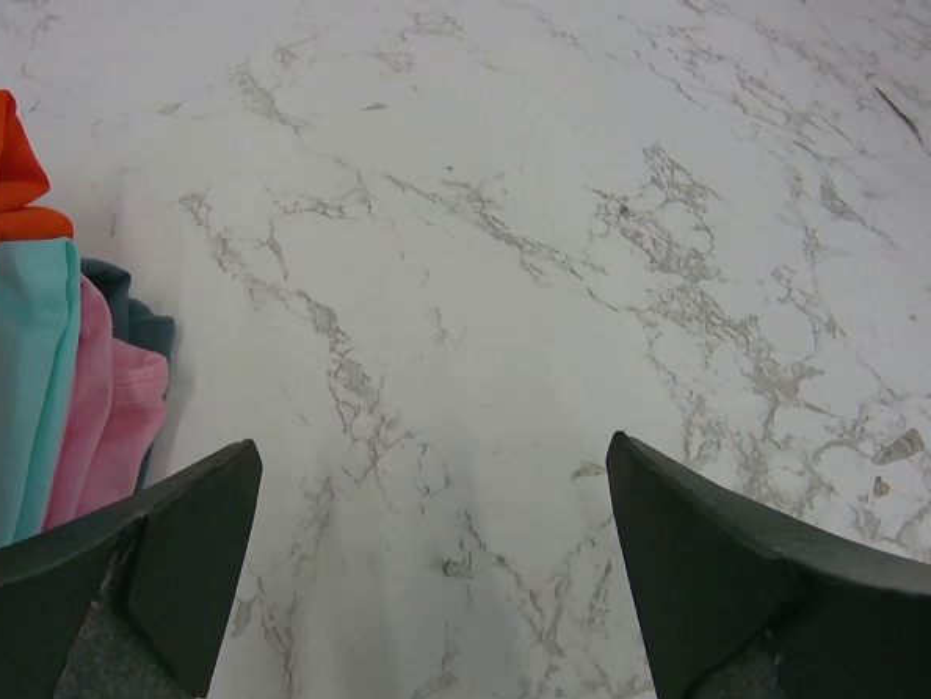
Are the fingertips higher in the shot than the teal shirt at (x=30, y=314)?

no

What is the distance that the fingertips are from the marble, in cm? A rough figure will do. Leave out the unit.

16

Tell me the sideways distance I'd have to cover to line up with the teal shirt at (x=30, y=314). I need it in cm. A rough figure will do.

left 11

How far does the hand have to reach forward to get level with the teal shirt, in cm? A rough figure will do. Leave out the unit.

4

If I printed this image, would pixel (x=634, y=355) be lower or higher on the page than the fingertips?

higher

